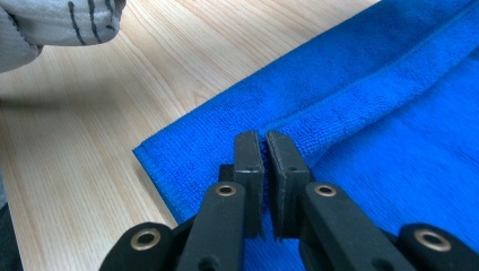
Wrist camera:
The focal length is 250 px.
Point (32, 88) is 0.0 centimeters above the work surface.
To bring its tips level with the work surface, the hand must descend 3.9 centimeters.
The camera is 13.7 centimeters above the work surface.
